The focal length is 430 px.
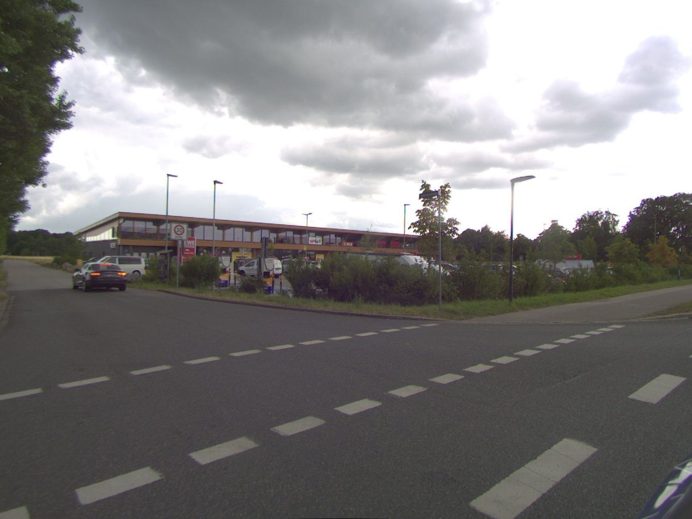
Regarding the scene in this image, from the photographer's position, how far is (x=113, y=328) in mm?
9661

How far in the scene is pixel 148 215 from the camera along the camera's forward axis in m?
66.5

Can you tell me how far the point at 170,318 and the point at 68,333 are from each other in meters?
2.47

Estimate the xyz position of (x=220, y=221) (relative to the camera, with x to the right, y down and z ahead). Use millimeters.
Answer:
(-21878, -6403, 74434)

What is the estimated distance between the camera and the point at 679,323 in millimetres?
9736

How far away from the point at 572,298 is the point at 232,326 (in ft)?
41.4

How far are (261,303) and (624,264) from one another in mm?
30920

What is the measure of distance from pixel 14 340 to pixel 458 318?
9.98 meters

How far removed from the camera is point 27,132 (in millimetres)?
10725

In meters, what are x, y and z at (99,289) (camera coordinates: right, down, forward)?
(-12.65, 1.47, 21.94)

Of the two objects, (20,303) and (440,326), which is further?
(20,303)

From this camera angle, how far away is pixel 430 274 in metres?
16.3

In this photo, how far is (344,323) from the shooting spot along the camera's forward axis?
10.6m

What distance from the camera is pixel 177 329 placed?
9364 mm

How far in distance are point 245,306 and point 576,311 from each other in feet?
33.8

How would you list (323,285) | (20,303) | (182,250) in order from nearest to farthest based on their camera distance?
(20,303) → (323,285) → (182,250)

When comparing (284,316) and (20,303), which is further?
(20,303)

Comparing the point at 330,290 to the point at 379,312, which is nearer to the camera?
the point at 379,312

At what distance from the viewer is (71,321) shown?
10644 mm

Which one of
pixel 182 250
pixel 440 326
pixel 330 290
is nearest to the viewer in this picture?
pixel 440 326

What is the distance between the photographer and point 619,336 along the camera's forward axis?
8.12 m

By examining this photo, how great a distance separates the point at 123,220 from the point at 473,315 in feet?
211

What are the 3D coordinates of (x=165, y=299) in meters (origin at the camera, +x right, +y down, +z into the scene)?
(-7.15, 1.50, 16.97)
